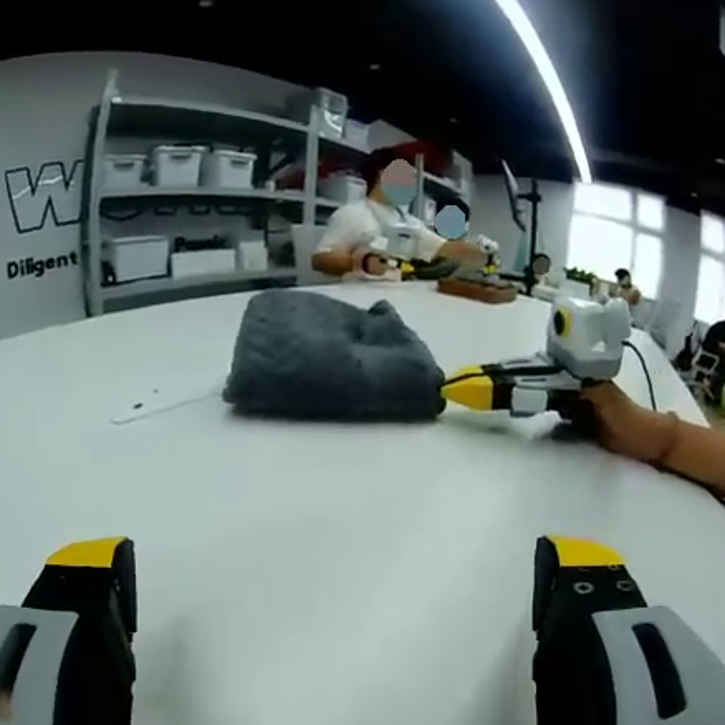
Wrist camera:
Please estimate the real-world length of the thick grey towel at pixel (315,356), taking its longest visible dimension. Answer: 0.184 meters
